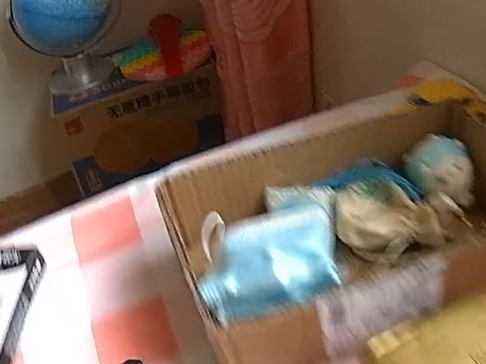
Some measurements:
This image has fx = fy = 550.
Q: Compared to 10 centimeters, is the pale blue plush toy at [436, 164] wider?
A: No.
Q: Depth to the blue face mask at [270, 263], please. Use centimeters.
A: 29.9
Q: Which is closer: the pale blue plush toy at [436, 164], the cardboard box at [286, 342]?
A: cardboard box
